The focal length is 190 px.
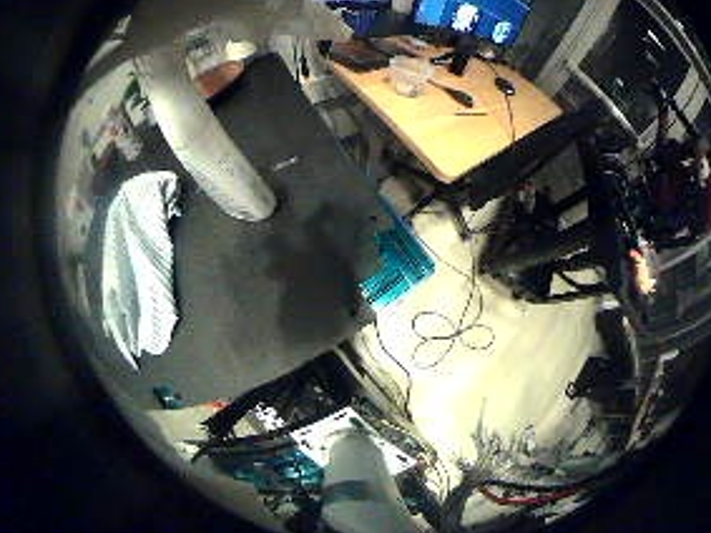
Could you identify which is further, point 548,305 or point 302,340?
point 548,305

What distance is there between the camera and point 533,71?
678mm

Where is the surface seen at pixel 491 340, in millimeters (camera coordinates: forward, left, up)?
(976, -781, -515)

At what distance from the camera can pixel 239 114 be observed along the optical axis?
1.019ft

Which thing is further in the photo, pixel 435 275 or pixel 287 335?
pixel 435 275

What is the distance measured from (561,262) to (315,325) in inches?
56.79

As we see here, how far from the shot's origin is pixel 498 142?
317mm

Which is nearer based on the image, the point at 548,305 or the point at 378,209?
the point at 378,209

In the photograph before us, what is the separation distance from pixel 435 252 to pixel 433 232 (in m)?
0.130

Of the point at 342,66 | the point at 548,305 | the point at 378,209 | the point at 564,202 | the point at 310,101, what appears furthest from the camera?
the point at 548,305

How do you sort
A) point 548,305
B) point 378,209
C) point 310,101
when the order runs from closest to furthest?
point 378,209, point 310,101, point 548,305

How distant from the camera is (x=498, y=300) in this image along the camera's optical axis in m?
1.015

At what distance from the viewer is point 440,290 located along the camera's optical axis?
1.043 metres

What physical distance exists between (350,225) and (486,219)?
1.245 m

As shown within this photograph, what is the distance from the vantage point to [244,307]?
0.806 ft

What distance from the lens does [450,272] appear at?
3.481ft

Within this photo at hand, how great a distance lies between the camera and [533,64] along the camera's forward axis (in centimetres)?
60.8

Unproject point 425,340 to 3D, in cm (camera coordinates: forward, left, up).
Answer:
(99.4, -35.9, -42.2)

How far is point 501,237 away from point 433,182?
52.0 centimetres

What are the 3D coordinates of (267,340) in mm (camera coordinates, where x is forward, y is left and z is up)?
(239, 113, -98)

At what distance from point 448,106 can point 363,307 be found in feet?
1.724

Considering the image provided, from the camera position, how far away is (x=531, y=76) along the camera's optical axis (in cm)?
73.8

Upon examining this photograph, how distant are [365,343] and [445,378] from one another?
49.7 cm
